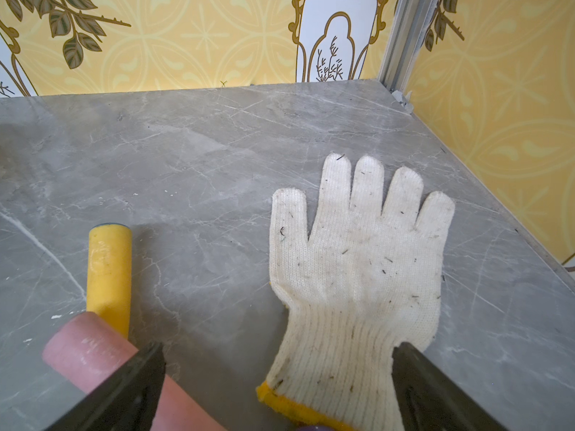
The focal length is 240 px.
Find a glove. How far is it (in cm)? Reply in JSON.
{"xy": [354, 268], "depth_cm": 18.3}
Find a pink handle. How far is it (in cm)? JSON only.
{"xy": [89, 350], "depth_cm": 11.3}
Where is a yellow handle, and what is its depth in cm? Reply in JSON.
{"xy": [109, 268], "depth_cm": 15.3}
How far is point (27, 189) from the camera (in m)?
0.240
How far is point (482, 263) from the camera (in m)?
0.198
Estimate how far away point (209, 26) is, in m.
0.377
